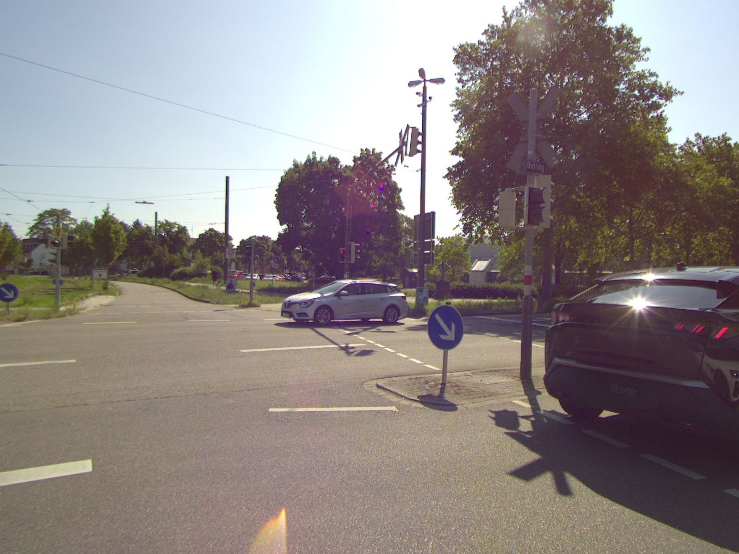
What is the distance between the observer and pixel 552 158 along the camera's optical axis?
7.53 meters

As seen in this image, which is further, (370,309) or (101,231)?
(101,231)

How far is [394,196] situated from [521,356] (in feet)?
133

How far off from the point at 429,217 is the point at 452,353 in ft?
51.2

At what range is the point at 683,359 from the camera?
331 cm

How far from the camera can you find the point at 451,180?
27.7 m

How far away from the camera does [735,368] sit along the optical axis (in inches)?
140

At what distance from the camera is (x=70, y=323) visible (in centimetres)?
1254

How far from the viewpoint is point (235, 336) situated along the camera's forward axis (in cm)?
1081

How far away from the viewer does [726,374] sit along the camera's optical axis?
11.2ft

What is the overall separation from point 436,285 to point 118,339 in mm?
31734

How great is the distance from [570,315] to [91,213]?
134ft

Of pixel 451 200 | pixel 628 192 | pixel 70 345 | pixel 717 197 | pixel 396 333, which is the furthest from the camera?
pixel 717 197

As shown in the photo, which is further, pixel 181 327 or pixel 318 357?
pixel 181 327

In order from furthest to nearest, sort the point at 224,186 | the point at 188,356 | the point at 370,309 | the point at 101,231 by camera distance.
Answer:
the point at 224,186, the point at 101,231, the point at 370,309, the point at 188,356

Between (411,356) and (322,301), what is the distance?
6.60 meters

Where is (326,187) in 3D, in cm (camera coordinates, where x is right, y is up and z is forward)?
(-368, 728, 3991)

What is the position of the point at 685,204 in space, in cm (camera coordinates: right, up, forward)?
(2225, 494, 3434)

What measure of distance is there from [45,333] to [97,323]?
7.10 feet

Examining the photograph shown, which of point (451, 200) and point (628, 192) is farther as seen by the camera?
point (451, 200)

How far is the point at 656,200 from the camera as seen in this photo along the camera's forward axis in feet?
122

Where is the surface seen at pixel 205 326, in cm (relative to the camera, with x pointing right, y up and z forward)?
(-445, -128, 1266)

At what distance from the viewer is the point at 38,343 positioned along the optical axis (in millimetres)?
8954
